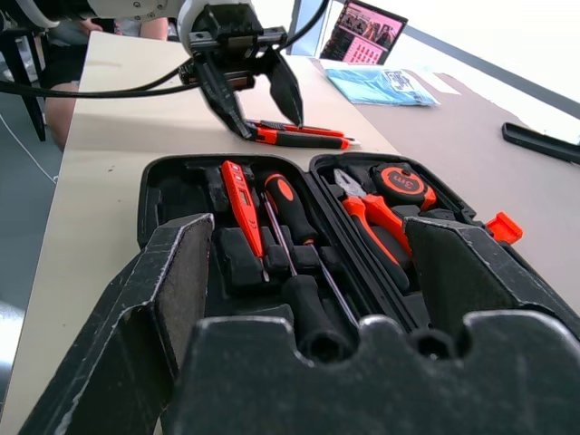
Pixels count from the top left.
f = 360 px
### I'd like the distance from the camera to the case at [149, 181].
11.3 inches

### what is distance of the spot at pixel [290, 182] to the camera
13.4 inches

### I want to know how far the spot at pixel [238, 46] is from the camera.
12.2 inches

### Camera distance of the spot at pixel [482, 273]?
2.6 inches

